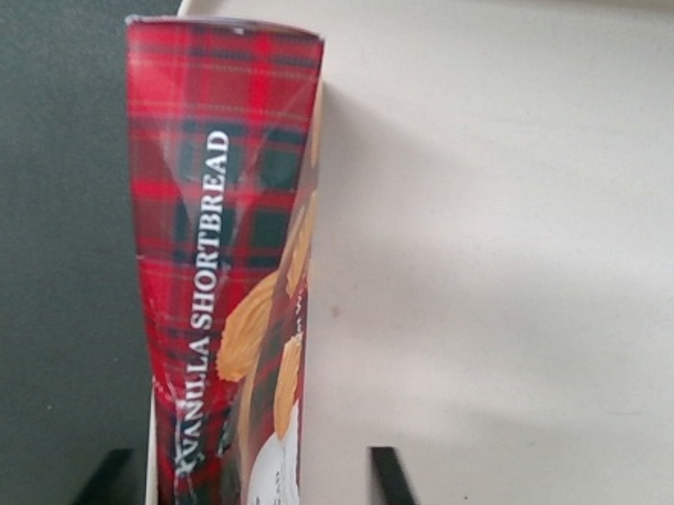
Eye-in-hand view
**Question:** Lateral offset, tool tip to the cream tray near x=531, y=209? Answer in a sentence.
**Answer:** I'd say 4.1 inches to the right.

**Question:** Find the red cookie box. Give the pixel, then the depth in inches.
**Answer:** x=218, y=318, 4.8 inches

